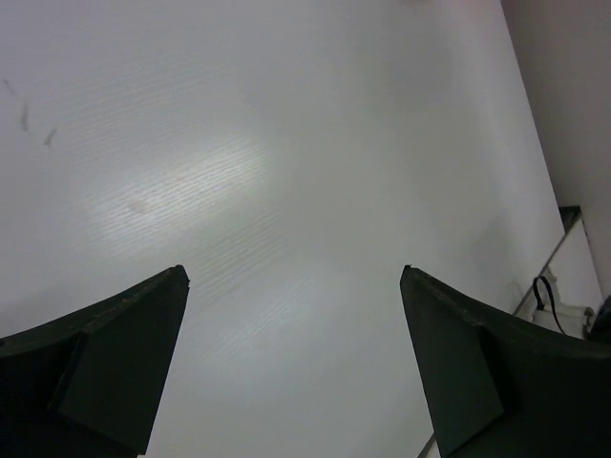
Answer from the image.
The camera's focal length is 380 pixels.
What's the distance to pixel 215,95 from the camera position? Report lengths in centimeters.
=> It's roughly 31.8 cm from the lens.
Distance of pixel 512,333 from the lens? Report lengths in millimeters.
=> 78 mm.
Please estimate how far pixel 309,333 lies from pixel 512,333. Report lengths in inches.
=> Somewhere around 11.6 in.
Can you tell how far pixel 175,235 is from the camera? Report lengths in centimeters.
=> Maybe 29.0 cm.
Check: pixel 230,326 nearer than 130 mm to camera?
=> no
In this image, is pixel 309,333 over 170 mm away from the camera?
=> yes
